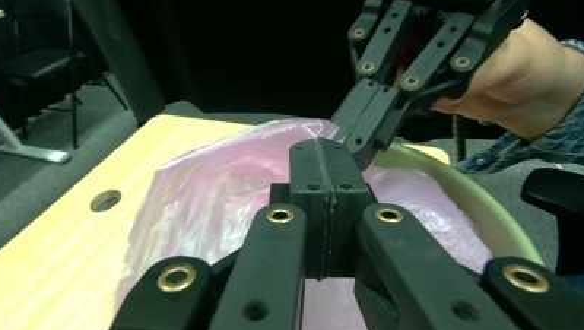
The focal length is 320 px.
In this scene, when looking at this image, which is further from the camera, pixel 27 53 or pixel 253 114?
pixel 27 53

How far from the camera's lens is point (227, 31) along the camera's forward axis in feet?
4.132

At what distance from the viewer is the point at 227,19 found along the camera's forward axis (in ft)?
4.011

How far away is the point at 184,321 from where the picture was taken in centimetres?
4.9

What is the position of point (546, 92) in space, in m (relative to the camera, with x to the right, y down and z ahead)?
(0.177, -0.050, 0.219)

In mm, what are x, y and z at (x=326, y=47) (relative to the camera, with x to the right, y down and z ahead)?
(125, -429, 1152)

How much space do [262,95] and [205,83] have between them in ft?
0.995

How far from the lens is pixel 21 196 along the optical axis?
1.531 metres

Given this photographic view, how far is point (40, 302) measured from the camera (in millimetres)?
385

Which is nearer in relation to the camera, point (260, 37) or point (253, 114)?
point (260, 37)

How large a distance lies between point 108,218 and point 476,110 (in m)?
0.500

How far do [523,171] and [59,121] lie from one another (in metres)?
2.604

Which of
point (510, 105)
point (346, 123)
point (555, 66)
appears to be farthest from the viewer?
point (510, 105)

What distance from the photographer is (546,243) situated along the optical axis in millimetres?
1091

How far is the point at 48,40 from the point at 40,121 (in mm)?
537

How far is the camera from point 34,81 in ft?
5.166

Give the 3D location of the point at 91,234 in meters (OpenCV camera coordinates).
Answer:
(-0.294, 0.101, 0.459)

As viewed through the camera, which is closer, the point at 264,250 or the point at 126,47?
the point at 264,250

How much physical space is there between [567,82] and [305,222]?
25.4 cm

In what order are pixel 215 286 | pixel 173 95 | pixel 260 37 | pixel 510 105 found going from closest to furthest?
pixel 215 286
pixel 510 105
pixel 260 37
pixel 173 95

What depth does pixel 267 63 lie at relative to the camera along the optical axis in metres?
1.287

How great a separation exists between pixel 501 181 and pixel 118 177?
1403mm

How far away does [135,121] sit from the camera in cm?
195.4
